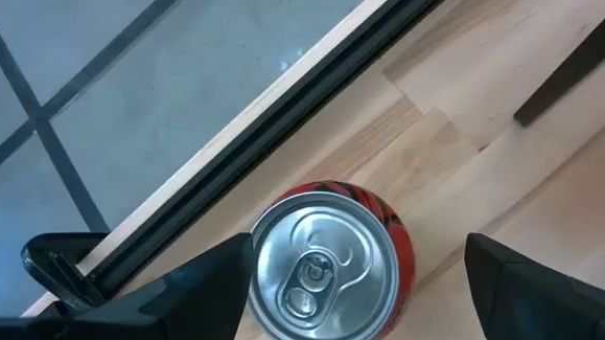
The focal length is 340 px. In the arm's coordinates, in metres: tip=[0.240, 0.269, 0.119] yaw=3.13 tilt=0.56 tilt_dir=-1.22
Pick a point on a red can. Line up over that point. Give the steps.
Red can: pixel (321, 275)
Spot straight below the gripper: (355, 248)
Offset right in the image ≈ -0.012 m
Offset up in the image ≈ -0.009 m
Image right, in the arm's axes = (cos(yaw), sin(yaw)) = (cos(3.13), sin(3.13)) = (-1.000, 0.012)
Image up, in the arm's axes = (-sin(yaw), cos(yaw)) = (-0.012, -1.000)
Move = offset right × image right + offset up × image up = -0.012 × (-1.000, 0.012) + (-0.009) × (-0.012, -1.000) = (0.012, 0.009) m
New position = tip + move = (0.240, 0.269) + (0.012, 0.009) = (0.252, 0.278) m
Distance to move = √(0.012² + 0.009²) = 0.015 m
Lined up already (within 0.02 m)? 0.015 < 0.02, so yes
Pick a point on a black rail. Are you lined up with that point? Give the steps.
Black rail: pixel (248, 134)
Spot straight below the gripper: (355, 248)
Offset right in the image ≈ -0.090 m
Offset up in the image ≈ 0.081 m
Image right, in the arm's axes = (cos(yaw), sin(yaw)) = (cos(3.13), sin(3.13)) = (-1.000, 0.012)
Image up, in the arm's axes = (-sin(yaw), cos(yaw)) = (-0.012, -1.000)
Move = offset right × image right + offset up × image up = -0.090 × (-1.000, 0.012) + 0.081 × (-0.012, -1.000) = (0.089, -0.082) m
New position = tip + move = (0.240, 0.269) + (0.089, -0.082) = (0.329, 0.187) m
Distance to move = √(0.089² + (-0.082)²) = 0.121 m
Lined up (within 0.02 m)? 0.121 ≥ 0.02, so no
